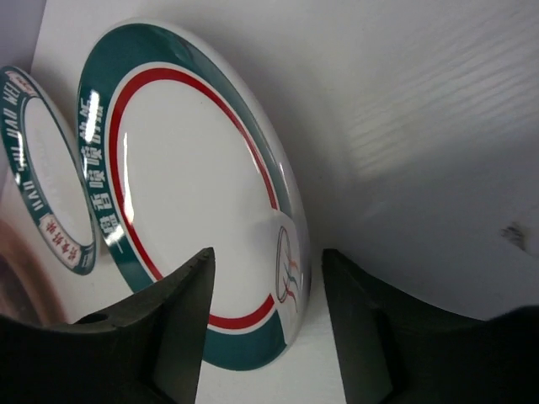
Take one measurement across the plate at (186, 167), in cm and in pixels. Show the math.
Real span ≈ 19.4 cm
Edges: (126, 22), (261, 366)
Span in the image = √((261 - 126)² + (366 - 22)²) = 370 px
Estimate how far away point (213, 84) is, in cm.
14.8
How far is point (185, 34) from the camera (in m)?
0.142
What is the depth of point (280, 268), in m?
0.165
